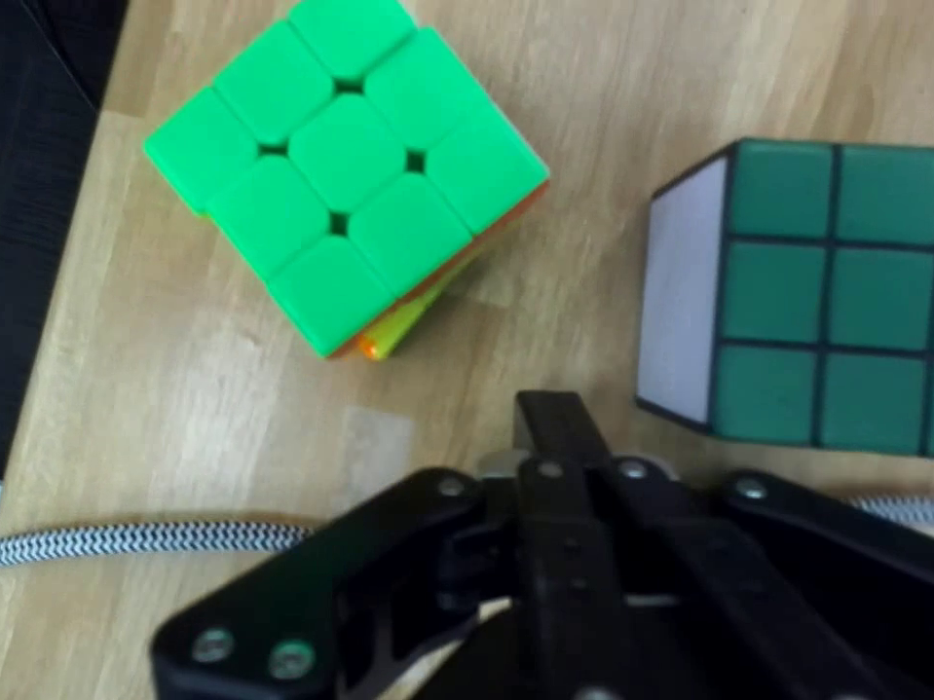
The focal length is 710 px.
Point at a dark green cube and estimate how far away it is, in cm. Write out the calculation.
Pixel: (878, 296)
Endpoints: (828, 447), (853, 145)
Apparent size = sqrt((853 - 828)^2 + (447 - 145)^2) = 303 px
True size ≈ 5.4 cm
Depth = focal length * true size / apparent size = 710 * 5.4 / 303 = 12.7 cm
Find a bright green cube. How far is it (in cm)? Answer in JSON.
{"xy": [348, 175], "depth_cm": 12.9}
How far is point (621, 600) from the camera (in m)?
0.088
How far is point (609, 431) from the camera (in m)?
0.184
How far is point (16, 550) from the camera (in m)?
0.191
